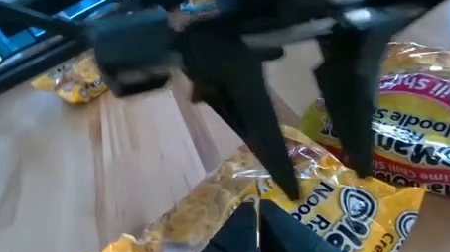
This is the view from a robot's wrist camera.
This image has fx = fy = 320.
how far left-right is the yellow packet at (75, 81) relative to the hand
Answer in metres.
Left: 0.200 m.
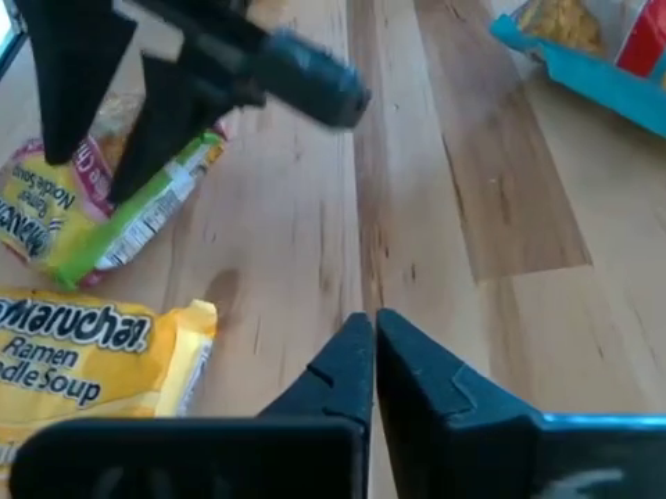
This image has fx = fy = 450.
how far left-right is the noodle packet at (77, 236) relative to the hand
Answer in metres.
Left: 0.128 m.
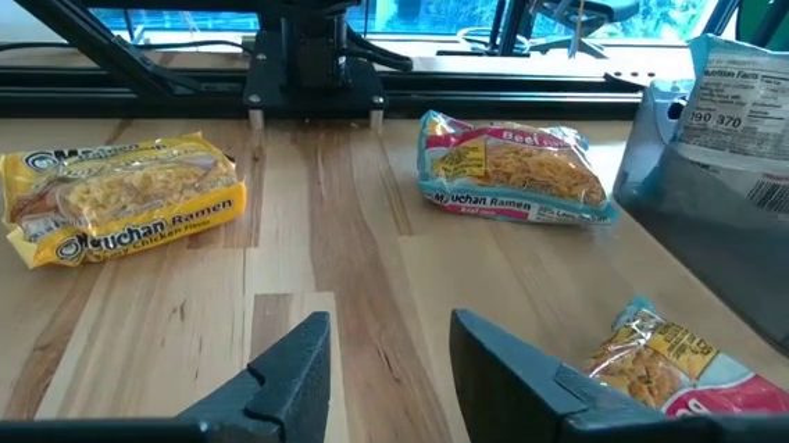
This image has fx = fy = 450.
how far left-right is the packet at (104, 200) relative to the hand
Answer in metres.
Left: 0.151 m.
